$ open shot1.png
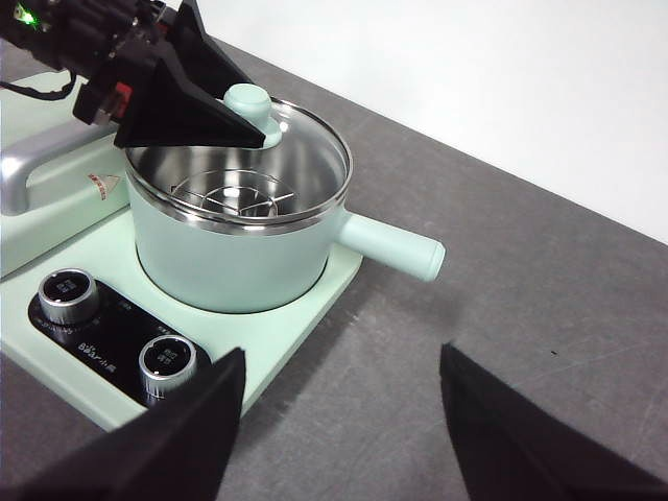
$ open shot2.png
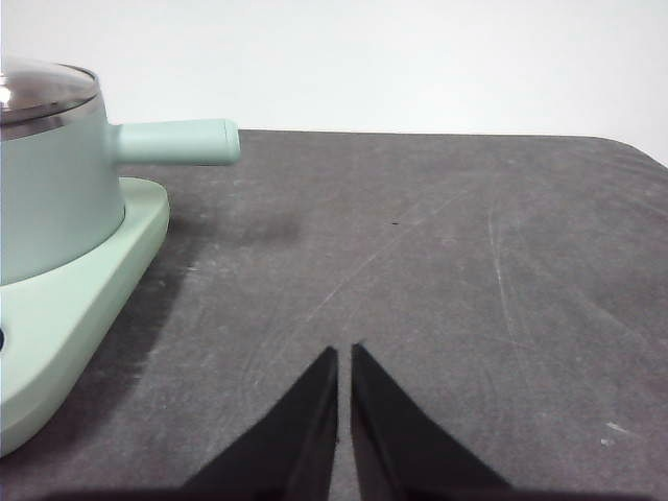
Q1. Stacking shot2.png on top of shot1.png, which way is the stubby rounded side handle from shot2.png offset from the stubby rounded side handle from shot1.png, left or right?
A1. Left.

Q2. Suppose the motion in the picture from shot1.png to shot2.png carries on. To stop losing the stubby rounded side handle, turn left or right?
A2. Left.

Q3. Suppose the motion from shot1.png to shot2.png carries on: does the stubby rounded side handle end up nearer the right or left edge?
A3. Left.

